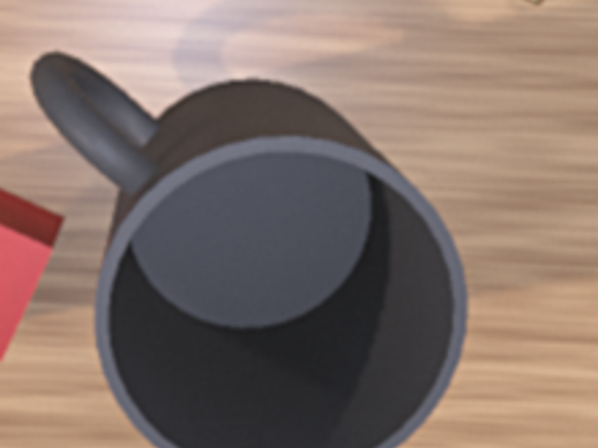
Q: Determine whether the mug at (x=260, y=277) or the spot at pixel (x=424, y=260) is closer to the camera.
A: the spot at pixel (x=424, y=260)
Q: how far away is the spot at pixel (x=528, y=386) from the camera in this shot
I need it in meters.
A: 0.360 m
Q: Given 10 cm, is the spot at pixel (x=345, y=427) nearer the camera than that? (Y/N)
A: N
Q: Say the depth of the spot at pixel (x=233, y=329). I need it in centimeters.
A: 33.6 cm
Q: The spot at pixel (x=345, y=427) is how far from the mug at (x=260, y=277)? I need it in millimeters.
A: 87 mm
